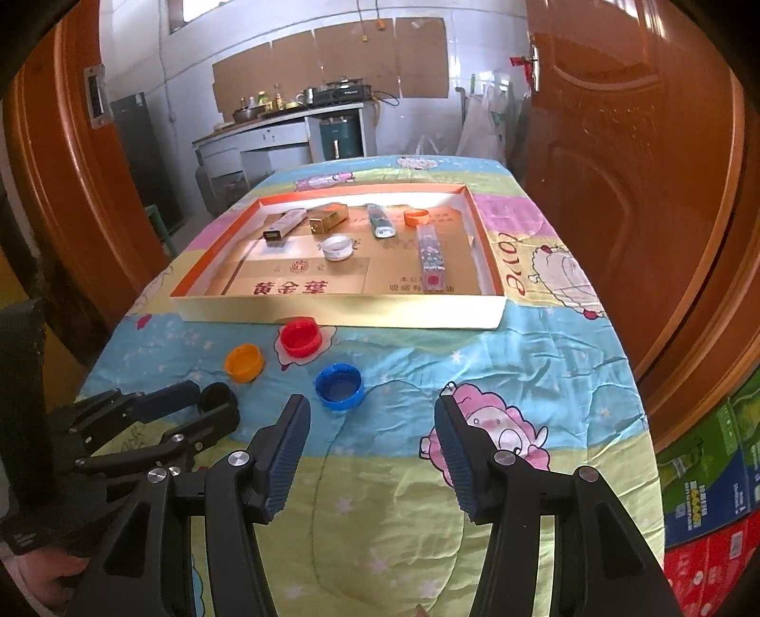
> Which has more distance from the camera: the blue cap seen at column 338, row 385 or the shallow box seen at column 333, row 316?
shallow box
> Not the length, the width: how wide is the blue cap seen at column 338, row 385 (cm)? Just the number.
3.0
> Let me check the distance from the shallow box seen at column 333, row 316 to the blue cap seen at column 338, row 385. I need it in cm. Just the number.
5.8
